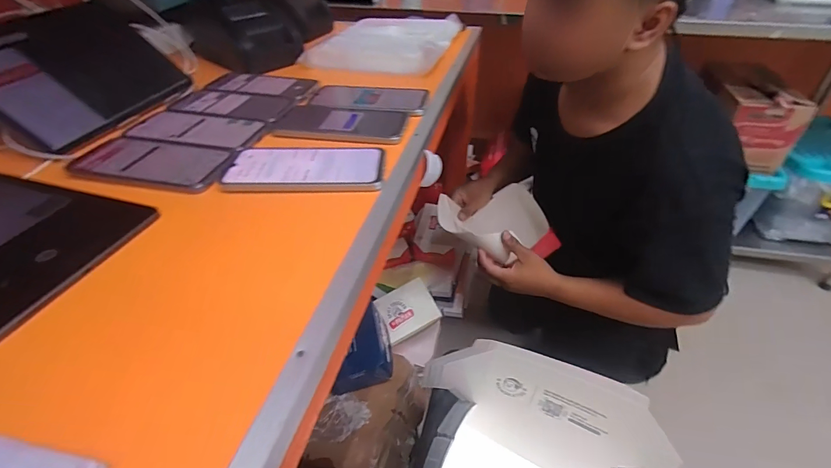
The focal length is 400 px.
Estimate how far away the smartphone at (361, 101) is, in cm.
58.8
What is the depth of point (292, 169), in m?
0.430
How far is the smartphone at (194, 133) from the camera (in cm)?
50.7
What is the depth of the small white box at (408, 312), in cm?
94.6
